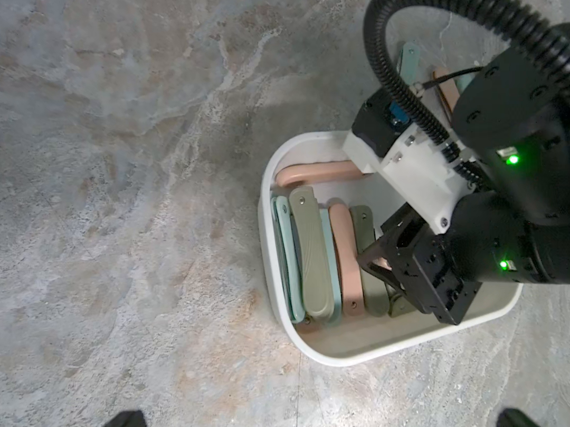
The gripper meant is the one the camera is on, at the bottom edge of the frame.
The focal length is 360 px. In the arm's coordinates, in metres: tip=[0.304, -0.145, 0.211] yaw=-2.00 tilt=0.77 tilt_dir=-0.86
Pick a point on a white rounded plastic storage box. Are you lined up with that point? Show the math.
White rounded plastic storage box: at (356, 340)
Where the gripper would land if it went straight down: (221, 348)
Offset right in the image ≈ 0.098 m
Offset up in the image ≈ 0.005 m
Image right, in the arm's axes = (cos(yaw), sin(yaw)) = (cos(-2.00), sin(-2.00)) = (-0.416, -0.909)
Image up, in the arm's axes = (-sin(yaw), cos(yaw)) = (0.909, -0.416)
Move = offset right × image right + offset up × image up = 0.098 × (-0.416, -0.909) + 0.005 × (0.909, -0.416) = (-0.036, -0.091) m
Target = tip + move = (0.304, -0.145) + (-0.036, -0.091) = (0.268, -0.236) m
Distance to move = √((-0.036)² + (-0.091)²) = 0.098 m
Lined up (within 0.02 m)? 0.098 ≥ 0.02, so no
